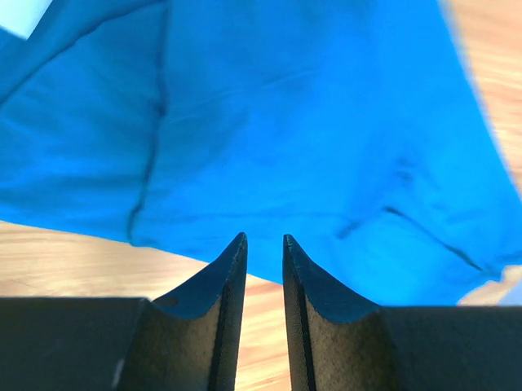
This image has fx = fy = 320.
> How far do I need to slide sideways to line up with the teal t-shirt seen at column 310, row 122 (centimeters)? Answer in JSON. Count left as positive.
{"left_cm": -2.8}
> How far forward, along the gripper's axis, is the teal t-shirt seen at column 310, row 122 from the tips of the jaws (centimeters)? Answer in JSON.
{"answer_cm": 8.3}
